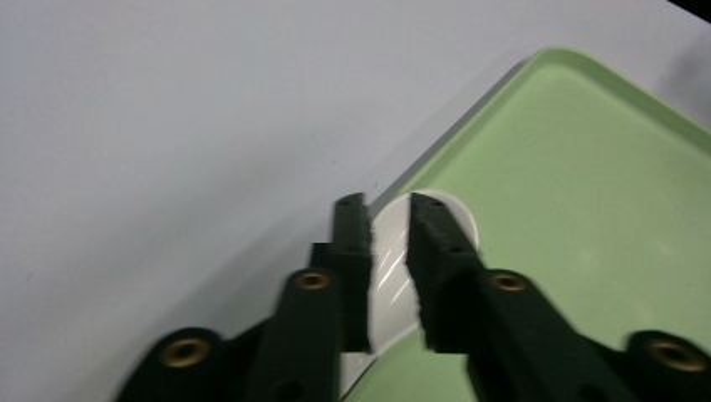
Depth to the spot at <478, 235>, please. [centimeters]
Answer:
Measured from the camera, the spot at <478, 235> is 17.3 centimeters away.
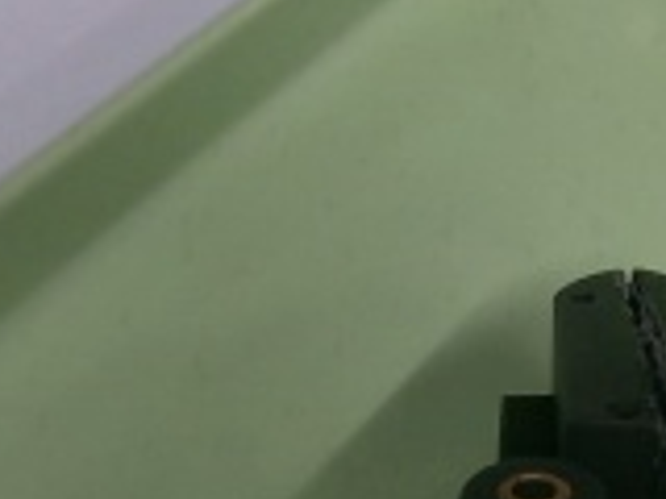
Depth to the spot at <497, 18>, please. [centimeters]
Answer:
Measured from the camera, the spot at <497, 18> is 13.7 centimeters away.
